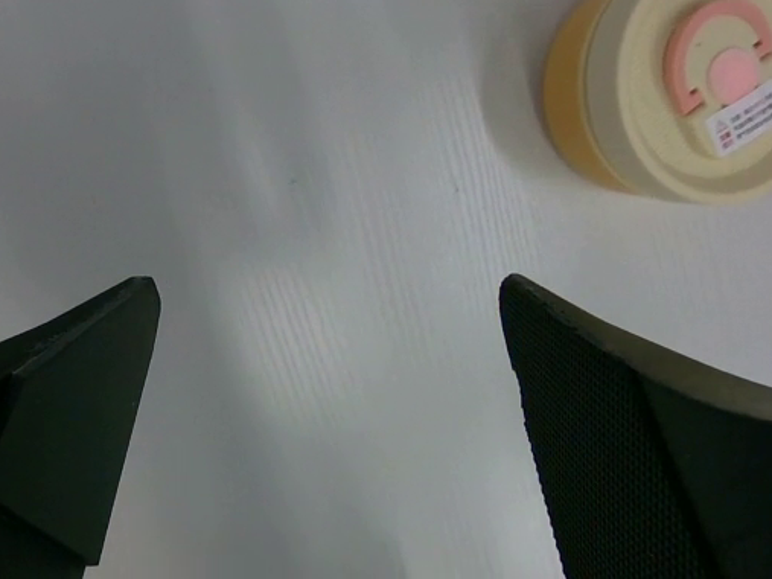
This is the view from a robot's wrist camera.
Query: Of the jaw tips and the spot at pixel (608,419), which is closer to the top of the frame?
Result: The jaw tips are nearer the top of the frame than the spot at pixel (608,419).
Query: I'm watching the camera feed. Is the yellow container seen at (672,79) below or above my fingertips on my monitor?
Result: The yellow container seen at (672,79) appears above the fingertips in the image.
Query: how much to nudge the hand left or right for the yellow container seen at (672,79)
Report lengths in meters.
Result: It comes to 0.15 meters right.
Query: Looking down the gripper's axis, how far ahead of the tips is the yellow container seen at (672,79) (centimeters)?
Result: Roughly 13 centimeters.
